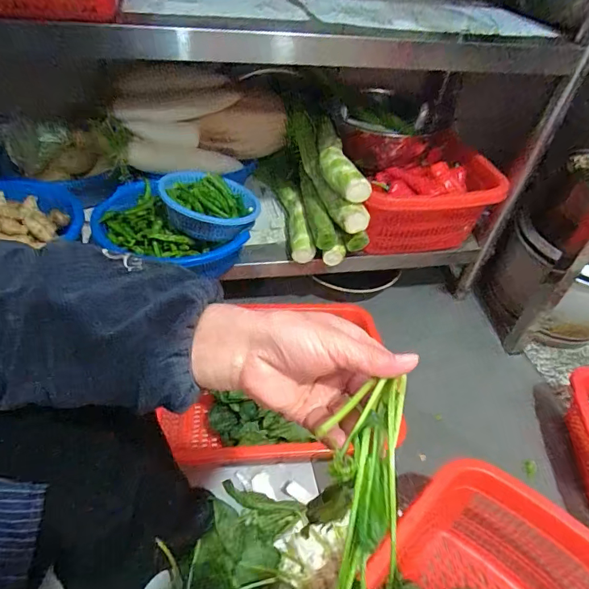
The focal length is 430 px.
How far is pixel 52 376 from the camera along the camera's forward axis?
294mm

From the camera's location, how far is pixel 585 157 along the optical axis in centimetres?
99.0

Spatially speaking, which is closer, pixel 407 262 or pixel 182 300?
pixel 182 300

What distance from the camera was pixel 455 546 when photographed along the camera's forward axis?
0.708 m

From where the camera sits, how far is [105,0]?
0.582 meters

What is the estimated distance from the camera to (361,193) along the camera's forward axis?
0.817m

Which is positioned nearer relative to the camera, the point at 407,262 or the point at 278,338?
the point at 278,338

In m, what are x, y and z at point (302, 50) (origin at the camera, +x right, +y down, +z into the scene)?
(0.012, -0.374, 0.653)

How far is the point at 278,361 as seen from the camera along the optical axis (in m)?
0.268

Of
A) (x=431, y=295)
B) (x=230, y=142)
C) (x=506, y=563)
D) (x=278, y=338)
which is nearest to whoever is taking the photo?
(x=278, y=338)

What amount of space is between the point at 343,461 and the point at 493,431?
2.552ft

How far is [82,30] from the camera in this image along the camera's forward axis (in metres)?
0.580

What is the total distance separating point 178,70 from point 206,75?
0.193 ft

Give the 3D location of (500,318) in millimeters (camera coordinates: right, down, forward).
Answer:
(514, 59, 1065)

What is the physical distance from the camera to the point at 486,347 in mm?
1053

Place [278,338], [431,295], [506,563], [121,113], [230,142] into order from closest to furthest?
[278,338], [506,563], [121,113], [230,142], [431,295]

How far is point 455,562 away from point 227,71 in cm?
105.6

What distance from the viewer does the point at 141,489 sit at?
455 millimetres

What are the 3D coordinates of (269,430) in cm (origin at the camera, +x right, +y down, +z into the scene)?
(-4.4, 23.4, 73.3)

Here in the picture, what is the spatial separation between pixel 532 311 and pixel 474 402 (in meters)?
0.252

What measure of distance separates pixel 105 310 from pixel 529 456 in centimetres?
87.3

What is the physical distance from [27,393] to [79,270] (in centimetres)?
9.9
